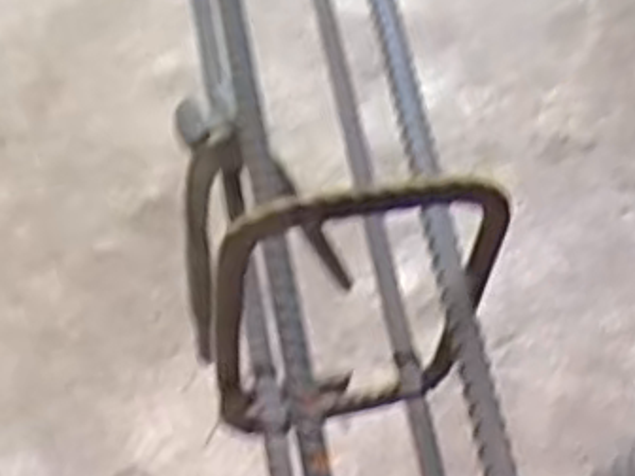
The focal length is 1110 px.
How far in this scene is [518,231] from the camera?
5.435ft

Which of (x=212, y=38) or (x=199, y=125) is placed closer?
(x=199, y=125)

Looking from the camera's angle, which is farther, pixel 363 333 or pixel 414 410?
pixel 363 333

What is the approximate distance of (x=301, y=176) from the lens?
1.82m

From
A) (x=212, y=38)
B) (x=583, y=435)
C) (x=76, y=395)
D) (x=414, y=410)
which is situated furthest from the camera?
(x=76, y=395)

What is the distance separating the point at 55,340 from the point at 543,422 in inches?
28.59

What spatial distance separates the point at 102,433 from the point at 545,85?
0.90m

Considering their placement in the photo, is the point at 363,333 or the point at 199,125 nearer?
the point at 199,125

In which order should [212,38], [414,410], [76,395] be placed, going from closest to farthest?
1. [414,410]
2. [212,38]
3. [76,395]

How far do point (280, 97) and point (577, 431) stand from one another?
0.76 metres

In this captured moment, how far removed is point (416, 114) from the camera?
0.40m

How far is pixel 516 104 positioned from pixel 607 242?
304 mm

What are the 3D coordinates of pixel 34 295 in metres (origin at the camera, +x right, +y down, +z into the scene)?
(-0.415, 0.086, 1.695)

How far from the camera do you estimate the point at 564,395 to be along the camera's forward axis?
4.920 feet

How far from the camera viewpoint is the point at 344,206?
340 millimetres

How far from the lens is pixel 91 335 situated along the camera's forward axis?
1674mm

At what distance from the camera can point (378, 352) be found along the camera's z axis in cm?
158.7

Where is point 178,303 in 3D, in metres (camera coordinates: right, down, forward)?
(-0.205, 0.098, 1.687)

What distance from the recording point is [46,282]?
1.69 metres

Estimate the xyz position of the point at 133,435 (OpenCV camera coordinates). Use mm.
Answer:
(-248, 269, 1539)

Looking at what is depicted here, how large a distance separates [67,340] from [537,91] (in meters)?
0.85

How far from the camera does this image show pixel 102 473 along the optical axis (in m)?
1.53

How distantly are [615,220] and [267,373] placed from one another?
1.31 metres
